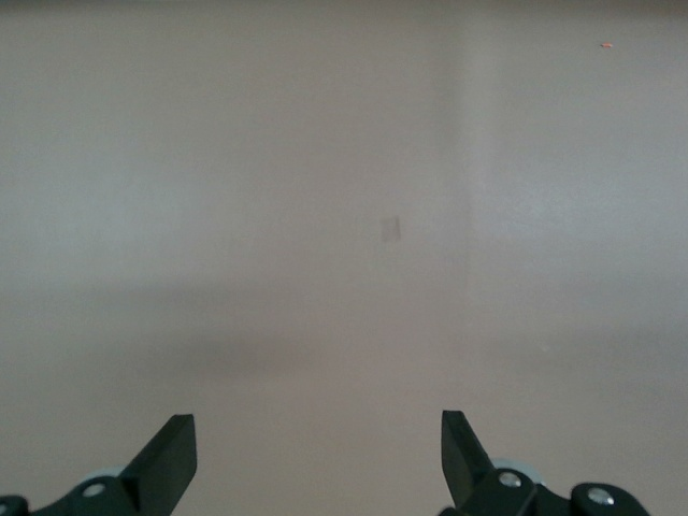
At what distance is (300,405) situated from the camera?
520 mm

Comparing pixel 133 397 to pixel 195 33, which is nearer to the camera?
pixel 195 33

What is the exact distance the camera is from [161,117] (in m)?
0.488

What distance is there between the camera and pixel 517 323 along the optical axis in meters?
0.511

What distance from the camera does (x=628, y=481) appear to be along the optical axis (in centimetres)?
52.7

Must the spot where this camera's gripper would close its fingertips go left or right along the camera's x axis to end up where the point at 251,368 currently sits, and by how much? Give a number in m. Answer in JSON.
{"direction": "left", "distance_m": 0.109}

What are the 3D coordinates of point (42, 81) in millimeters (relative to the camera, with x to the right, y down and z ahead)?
(-356, -212, 483)

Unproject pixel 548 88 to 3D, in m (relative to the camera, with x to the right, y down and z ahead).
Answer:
(0.238, -0.205, 0.488)

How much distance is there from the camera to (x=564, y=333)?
51.2 centimetres

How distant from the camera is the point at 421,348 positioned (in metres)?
0.515

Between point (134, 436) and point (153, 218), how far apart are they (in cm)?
27.3

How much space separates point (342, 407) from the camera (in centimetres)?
52.1

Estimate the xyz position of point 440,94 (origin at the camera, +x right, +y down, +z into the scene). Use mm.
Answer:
(109, -198, 488)

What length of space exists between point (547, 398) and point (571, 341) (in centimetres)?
7.7

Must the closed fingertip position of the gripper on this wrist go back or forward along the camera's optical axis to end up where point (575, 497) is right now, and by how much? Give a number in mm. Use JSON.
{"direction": "back", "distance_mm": 67}

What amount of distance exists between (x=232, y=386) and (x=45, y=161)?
1.148ft

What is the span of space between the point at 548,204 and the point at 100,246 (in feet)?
1.782

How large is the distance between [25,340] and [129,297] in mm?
140

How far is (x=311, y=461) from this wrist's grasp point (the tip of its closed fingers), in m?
0.411

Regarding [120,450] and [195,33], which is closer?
[195,33]

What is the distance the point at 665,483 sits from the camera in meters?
0.527

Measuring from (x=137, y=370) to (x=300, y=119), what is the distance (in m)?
0.365

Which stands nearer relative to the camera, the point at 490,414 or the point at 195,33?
the point at 195,33

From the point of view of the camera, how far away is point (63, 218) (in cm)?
49.7

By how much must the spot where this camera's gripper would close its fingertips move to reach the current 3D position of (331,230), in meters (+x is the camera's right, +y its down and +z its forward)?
(-0.009, -0.101, 0.337)
